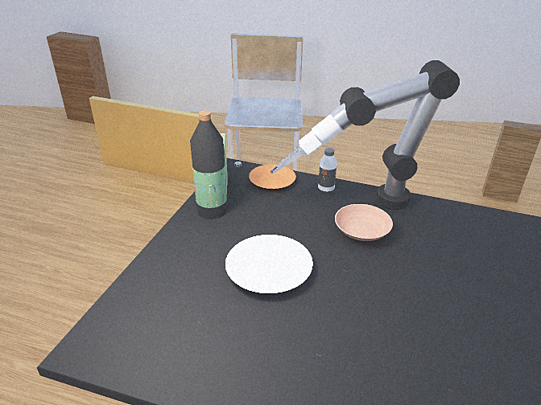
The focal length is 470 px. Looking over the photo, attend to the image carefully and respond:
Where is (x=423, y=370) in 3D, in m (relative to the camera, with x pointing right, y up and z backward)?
(0.313, -0.346, -0.950)

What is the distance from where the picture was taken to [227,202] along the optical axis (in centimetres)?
144.4

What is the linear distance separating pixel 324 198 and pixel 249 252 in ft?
1.14

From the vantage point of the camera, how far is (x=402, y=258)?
123.6 cm

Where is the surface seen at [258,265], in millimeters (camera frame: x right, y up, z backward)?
(-30, -161, -1207)

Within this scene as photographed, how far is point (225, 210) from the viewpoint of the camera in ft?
4.55

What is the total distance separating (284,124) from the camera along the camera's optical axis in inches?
104.89

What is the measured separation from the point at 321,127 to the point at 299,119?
4.793 feet

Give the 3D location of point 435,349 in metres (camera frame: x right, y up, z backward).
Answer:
(0.353, -0.316, -0.994)

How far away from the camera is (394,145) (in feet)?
4.55

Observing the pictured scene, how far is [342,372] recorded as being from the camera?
950mm

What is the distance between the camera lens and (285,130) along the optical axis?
2.64 m

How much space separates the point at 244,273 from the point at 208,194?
0.880 feet

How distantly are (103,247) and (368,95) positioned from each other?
1.74 m

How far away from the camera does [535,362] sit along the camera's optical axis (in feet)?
3.16

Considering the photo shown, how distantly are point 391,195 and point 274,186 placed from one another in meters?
0.37

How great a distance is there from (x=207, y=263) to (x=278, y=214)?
281 mm

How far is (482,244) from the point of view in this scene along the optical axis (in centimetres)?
128.3
